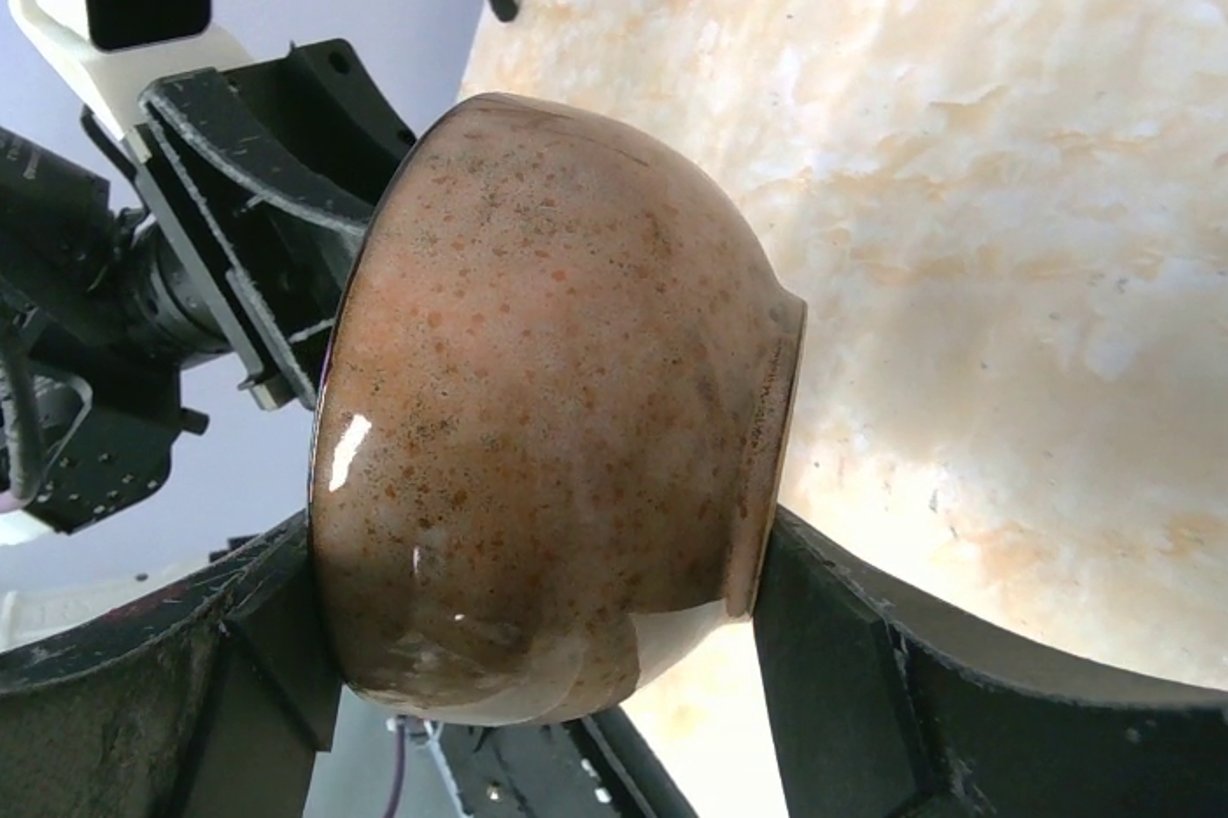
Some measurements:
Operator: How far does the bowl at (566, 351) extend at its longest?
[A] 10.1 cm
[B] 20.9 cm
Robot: A
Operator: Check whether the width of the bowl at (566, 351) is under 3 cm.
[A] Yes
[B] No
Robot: B
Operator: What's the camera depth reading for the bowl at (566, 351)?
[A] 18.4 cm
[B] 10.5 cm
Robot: B
